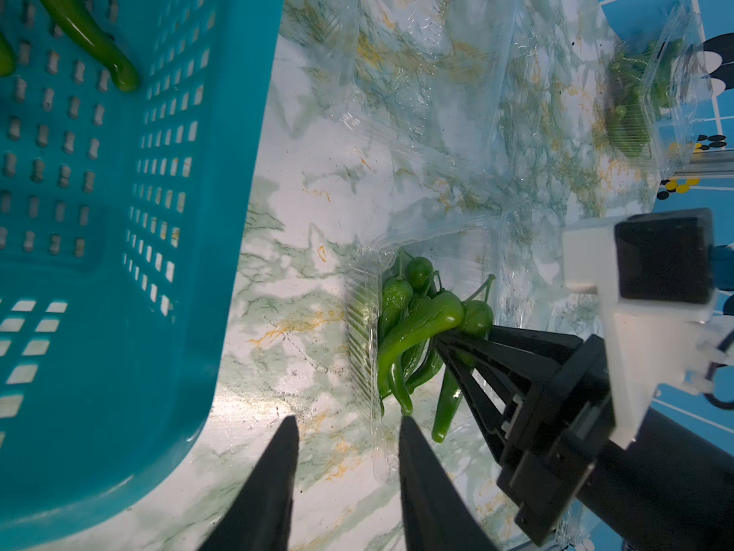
[request] can u tell if the teal basket located at 173,286 is left or right of gripper
[reply] left
[request] Robot self-check: advance 0.9 centimetres in gripper direction; still short of the teal basket located at 173,286?
[reply] yes
[request] In the camera's picture, would you move the gripper up or down to point at the teal basket located at 173,286?
[reply] up
